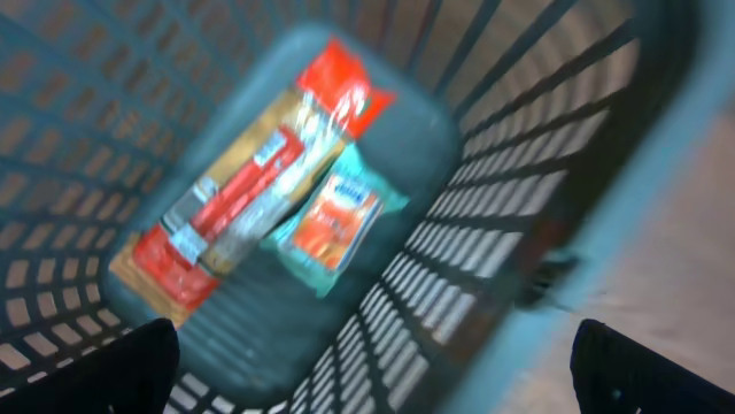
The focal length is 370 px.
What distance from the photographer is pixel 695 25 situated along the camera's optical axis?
0.14 metres

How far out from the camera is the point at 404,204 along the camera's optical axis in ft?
1.22

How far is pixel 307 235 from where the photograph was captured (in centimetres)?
33.7

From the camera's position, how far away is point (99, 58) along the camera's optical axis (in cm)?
23.6

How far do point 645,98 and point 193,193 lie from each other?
1.128 feet

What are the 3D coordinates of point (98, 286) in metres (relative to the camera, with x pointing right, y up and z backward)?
(-0.258, -0.075, -0.351)

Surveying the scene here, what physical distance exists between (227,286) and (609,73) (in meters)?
0.35

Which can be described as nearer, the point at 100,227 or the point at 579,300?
the point at 579,300

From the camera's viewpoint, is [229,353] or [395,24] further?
[229,353]

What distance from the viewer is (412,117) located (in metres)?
0.38

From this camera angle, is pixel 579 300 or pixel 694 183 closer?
pixel 579 300

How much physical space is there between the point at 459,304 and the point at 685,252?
397 millimetres

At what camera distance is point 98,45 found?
230 mm

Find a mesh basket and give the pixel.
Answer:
[540, 173]

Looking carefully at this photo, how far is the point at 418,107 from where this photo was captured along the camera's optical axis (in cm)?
38.4

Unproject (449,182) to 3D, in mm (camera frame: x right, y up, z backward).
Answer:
(80, 26, -368)

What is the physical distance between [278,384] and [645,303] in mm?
408

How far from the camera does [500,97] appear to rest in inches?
11.50
